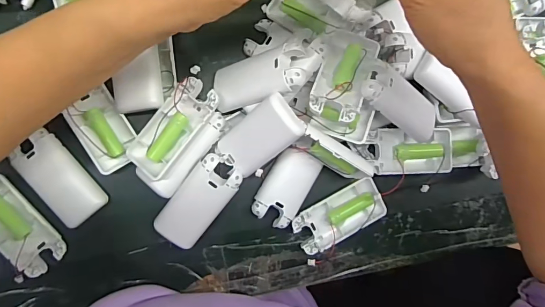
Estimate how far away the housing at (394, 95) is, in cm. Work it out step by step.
Edge pixels: (366, 68), (434, 130)
Physical size ≈ 8.4 cm
Size in the image = √((434 − 366)² + (130 − 68)²) = 92 px
Focal length ≈ 380 px
Distance from the camera = focal length × physical size / size in the image = 380 × 8.4 / 92 = 34.7 cm
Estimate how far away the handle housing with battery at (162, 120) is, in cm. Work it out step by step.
Edge pixels: (202, 83), (135, 165)
Physical size ≈ 9.7 cm
Size in the image = √((202 − 135)² + (165 − 83)²) = 106 px
Distance from the camera = focal length × physical size / size in the image = 380 × 9.7 / 106 = 34.8 cm
